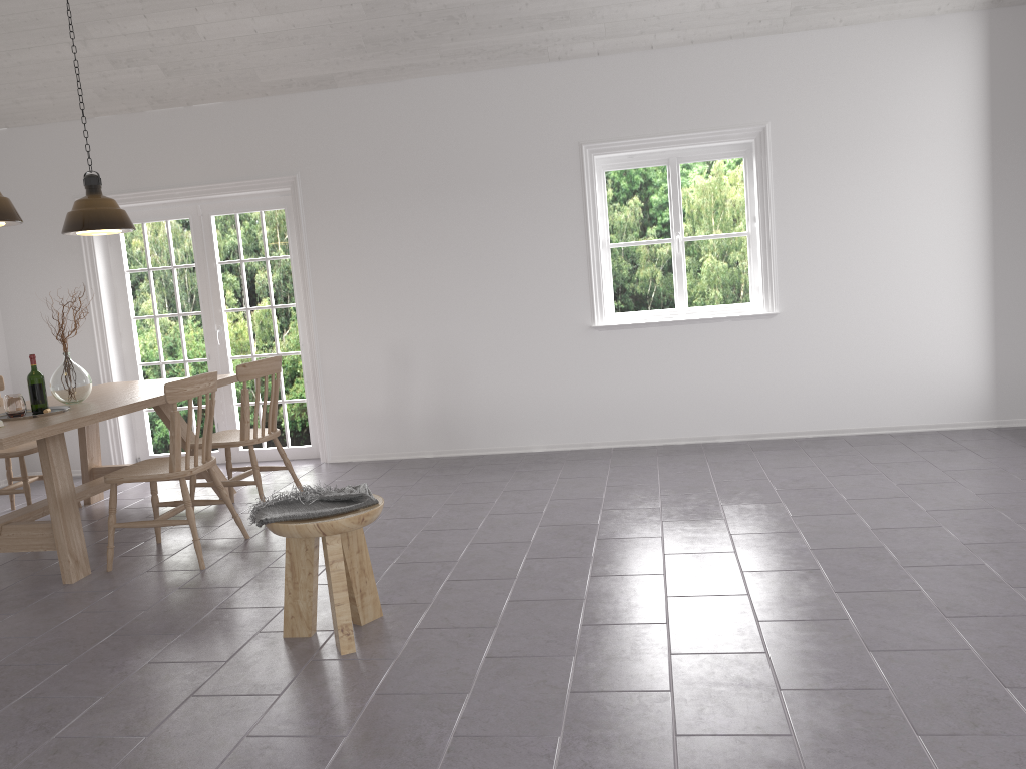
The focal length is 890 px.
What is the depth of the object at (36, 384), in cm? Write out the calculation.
Edges: (31, 354), (40, 414)
Actual size ≈ 31.5 cm
Apparent size = sqrt((40 - 31)^2 + (414 - 354)^2) = 61 px
Depth = focal length * actual size / apparent size = 890 * 31.5 / 61 = 459.6 cm
